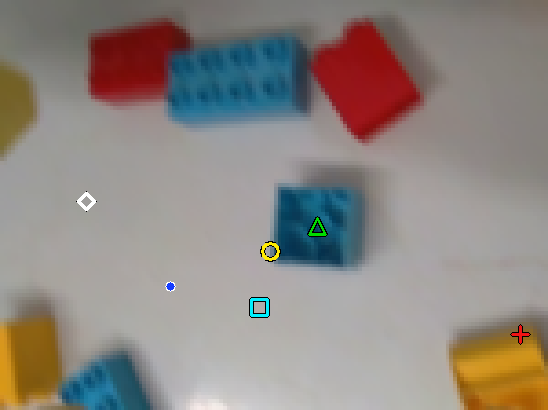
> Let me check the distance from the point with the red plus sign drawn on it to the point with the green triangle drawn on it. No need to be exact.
89 mm.
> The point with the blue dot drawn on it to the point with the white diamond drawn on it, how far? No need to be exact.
71 mm.
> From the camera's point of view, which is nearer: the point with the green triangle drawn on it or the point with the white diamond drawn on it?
The point with the green triangle drawn on it.
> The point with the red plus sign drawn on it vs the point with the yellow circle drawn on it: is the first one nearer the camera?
Yes.
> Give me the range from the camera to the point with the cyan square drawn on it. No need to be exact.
261 mm.
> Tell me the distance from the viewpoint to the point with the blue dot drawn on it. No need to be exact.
283 mm.
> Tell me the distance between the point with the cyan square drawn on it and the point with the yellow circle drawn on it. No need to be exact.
26 mm.
